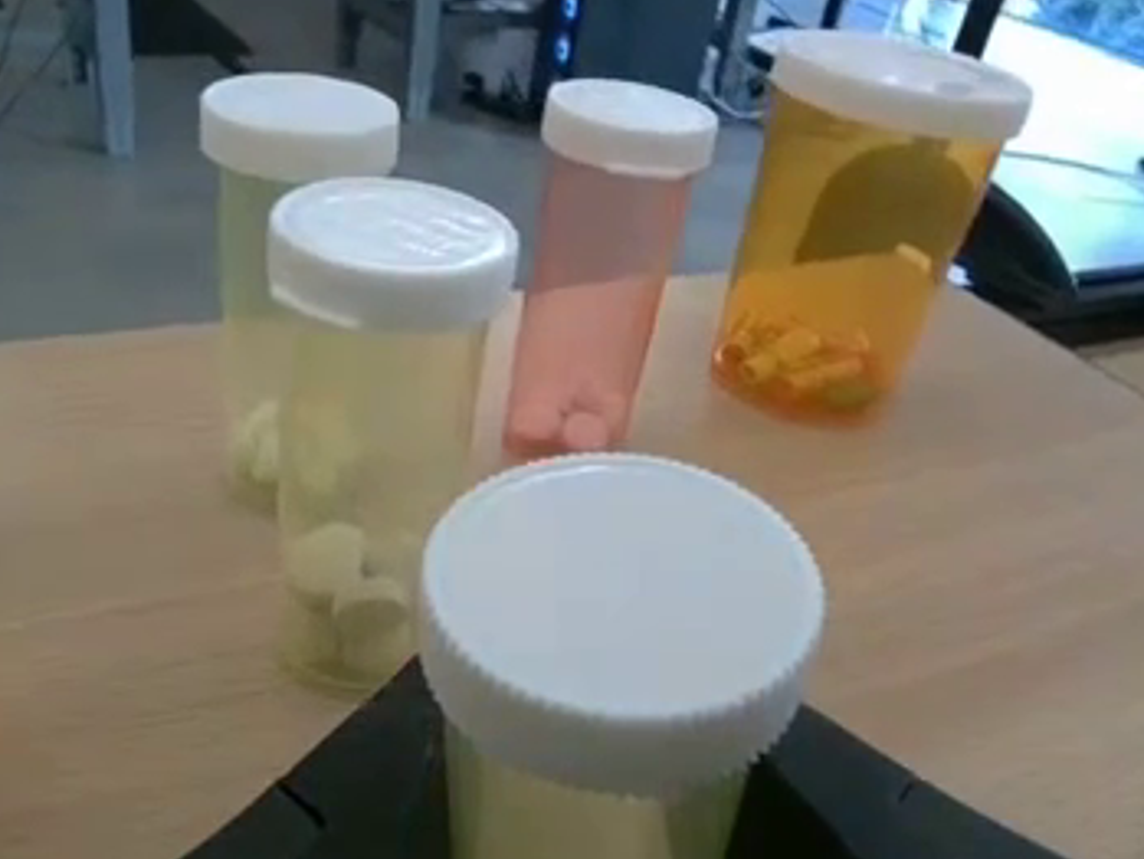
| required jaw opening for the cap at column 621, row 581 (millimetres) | 24 |
